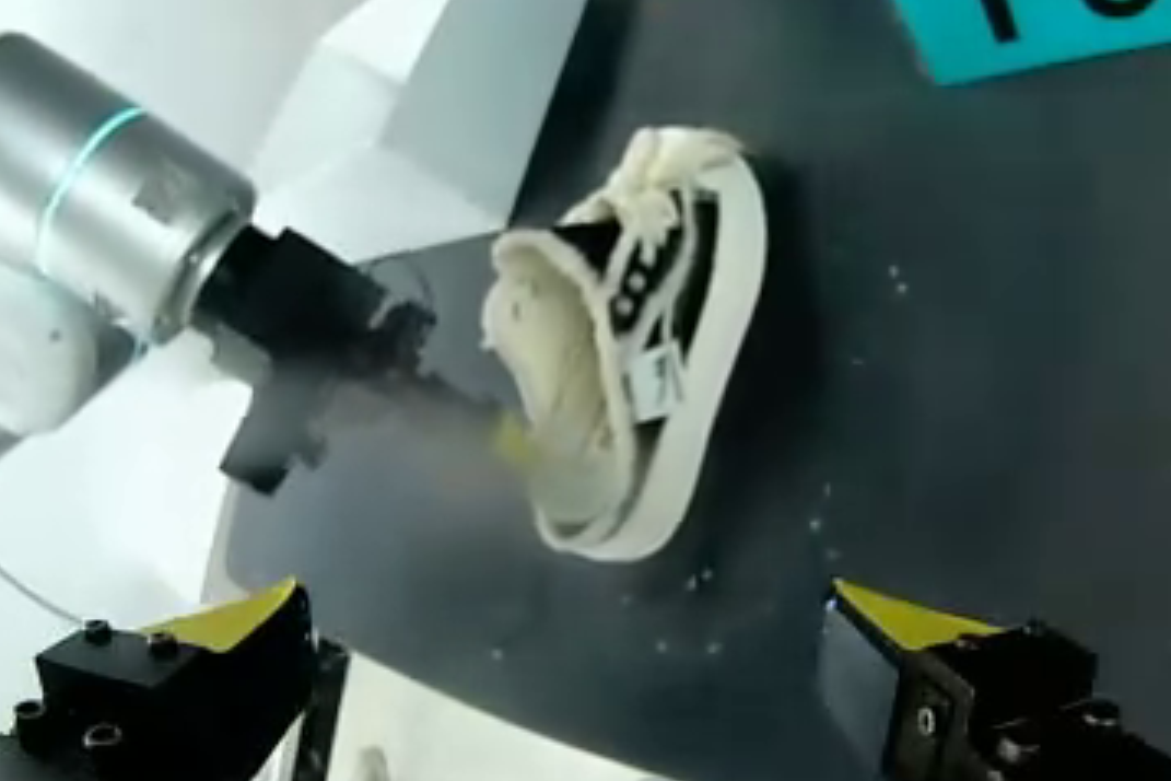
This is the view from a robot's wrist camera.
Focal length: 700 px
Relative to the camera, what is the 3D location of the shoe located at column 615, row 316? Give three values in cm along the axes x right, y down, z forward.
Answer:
[2.1, -1.9, 33.5]
